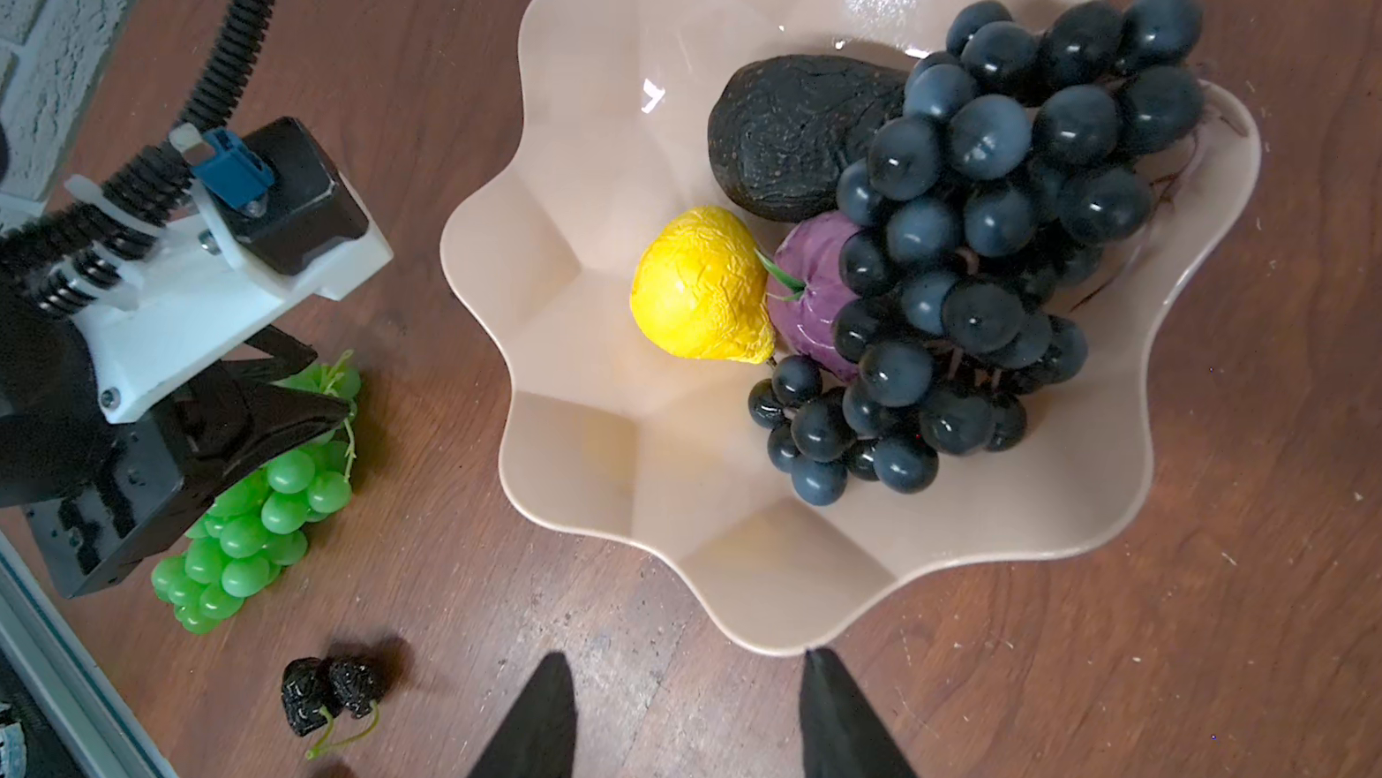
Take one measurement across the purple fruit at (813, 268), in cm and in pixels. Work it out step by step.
Real size ~ 4.4 cm
Endpoints: (810, 355), (815, 217)
Apparent size = sqrt((815 - 810)**2 + (355 - 217)**2) = 138 px
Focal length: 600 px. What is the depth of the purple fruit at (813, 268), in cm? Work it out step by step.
Distance from the camera = focal length * real size / apparent size = 600 * 4.4 / 138 = 19.1 cm
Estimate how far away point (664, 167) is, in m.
0.270
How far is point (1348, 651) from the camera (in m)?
0.184
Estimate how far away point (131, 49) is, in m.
0.459
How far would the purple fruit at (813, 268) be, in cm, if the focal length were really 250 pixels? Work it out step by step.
Distance from the camera = focal length * real size / apparent size = 250 * 4.4 / 138 = 8.0 cm
